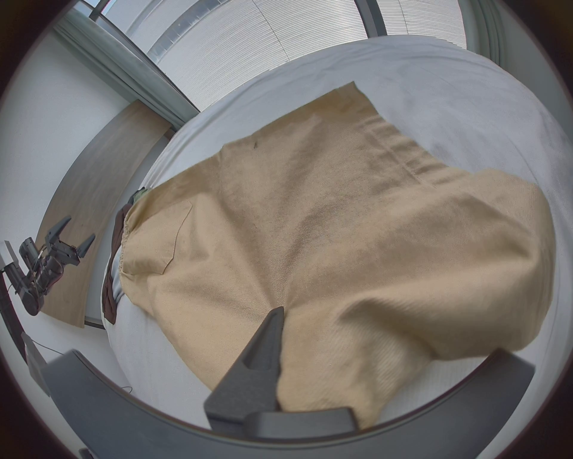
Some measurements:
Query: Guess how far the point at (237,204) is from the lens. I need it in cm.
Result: 17.3
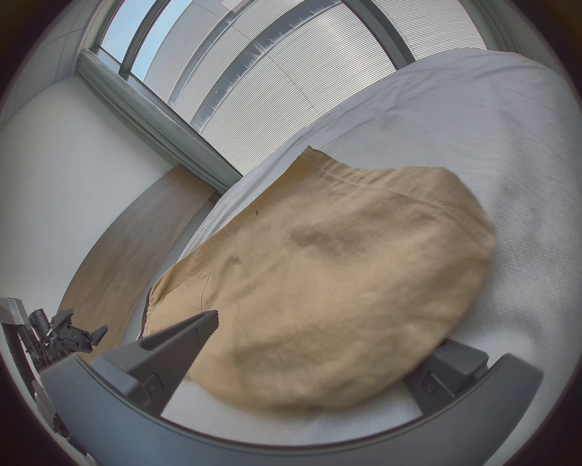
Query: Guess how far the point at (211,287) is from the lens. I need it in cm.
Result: 21.0
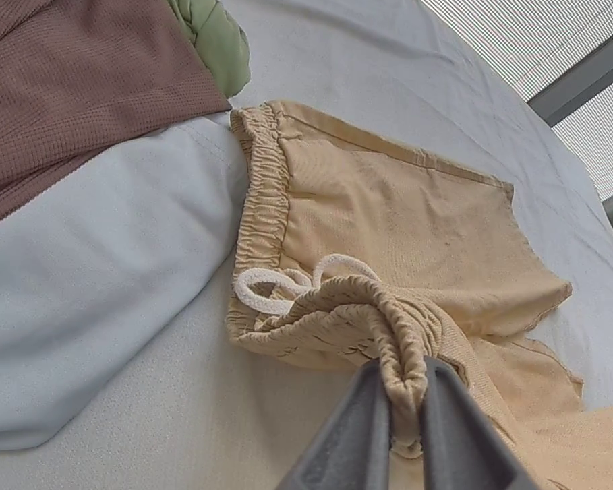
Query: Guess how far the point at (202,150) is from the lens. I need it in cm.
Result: 22.2
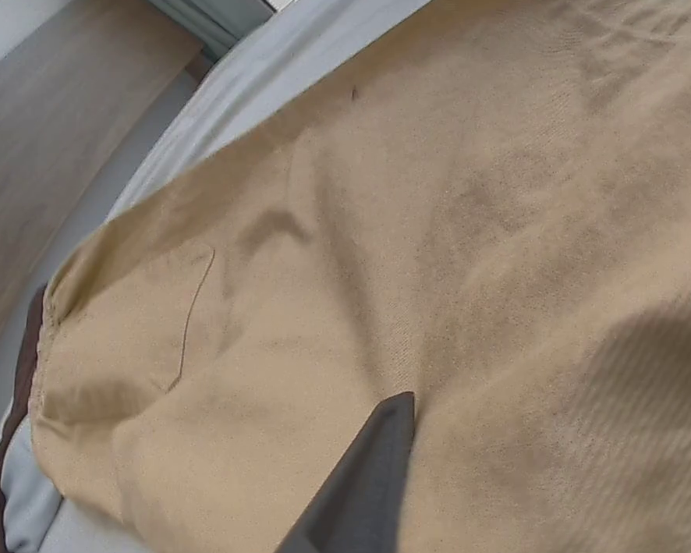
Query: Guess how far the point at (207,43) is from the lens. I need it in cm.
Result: 113.9
